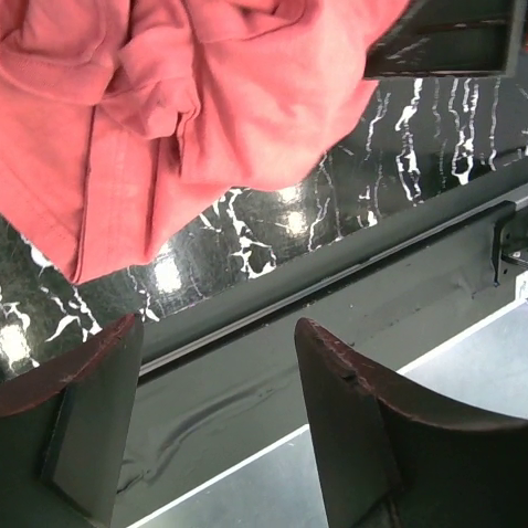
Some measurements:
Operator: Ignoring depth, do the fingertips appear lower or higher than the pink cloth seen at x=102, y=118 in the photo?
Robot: lower
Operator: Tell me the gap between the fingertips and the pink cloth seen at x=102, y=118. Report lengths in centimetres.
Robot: 14.0 centimetres
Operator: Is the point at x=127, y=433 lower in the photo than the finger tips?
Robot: yes
